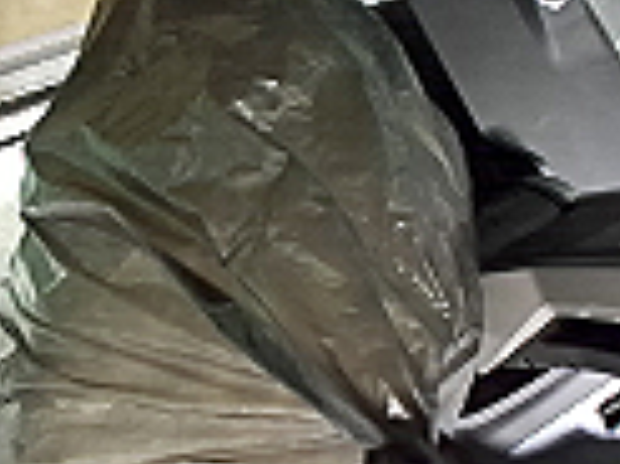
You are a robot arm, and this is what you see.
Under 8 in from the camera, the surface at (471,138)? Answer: no
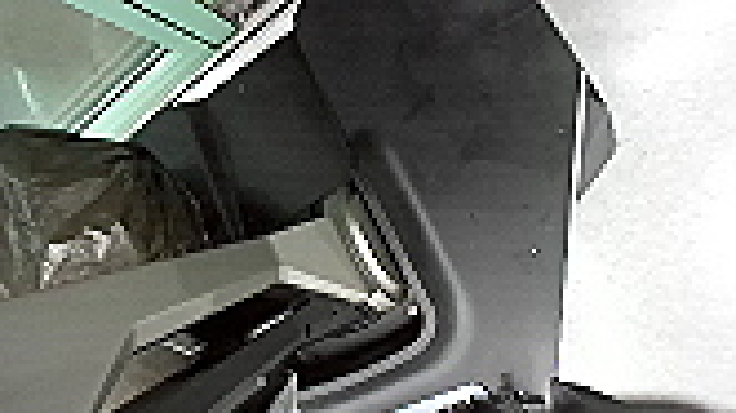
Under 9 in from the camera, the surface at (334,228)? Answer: no
